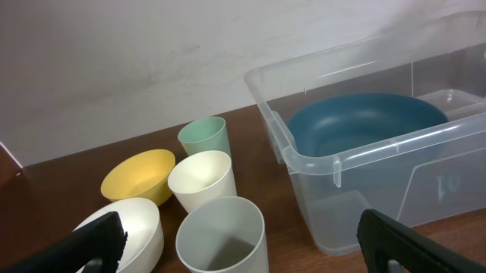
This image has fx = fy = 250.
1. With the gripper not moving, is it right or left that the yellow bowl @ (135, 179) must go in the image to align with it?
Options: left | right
right
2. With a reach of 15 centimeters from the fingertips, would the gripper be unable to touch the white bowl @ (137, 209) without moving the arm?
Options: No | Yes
Yes
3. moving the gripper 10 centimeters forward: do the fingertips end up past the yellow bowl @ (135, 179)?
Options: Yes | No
No
